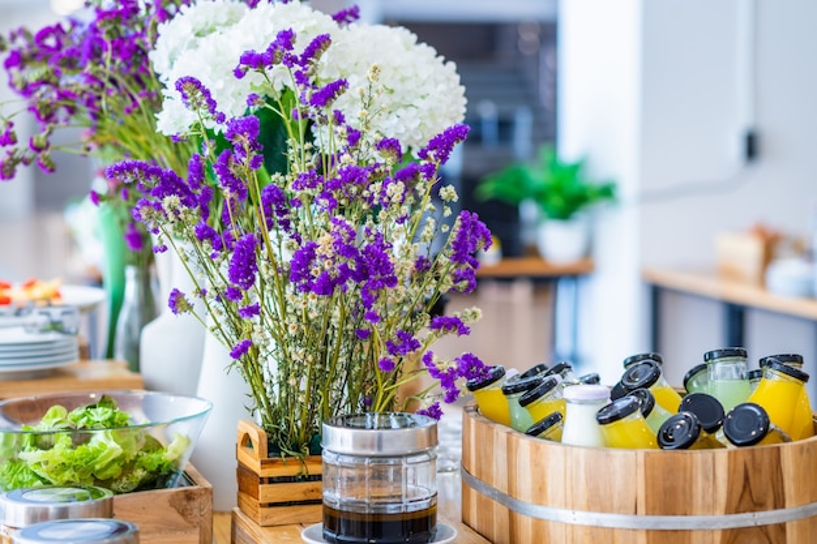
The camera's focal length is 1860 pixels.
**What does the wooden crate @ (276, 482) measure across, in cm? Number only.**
10.7

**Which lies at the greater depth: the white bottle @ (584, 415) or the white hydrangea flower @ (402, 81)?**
white hydrangea flower

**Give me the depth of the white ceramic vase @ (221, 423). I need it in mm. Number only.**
2405

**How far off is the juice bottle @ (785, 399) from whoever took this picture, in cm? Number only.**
202.1

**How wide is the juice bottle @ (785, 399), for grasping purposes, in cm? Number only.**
4.8

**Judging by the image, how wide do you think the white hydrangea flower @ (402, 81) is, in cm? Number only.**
17.4

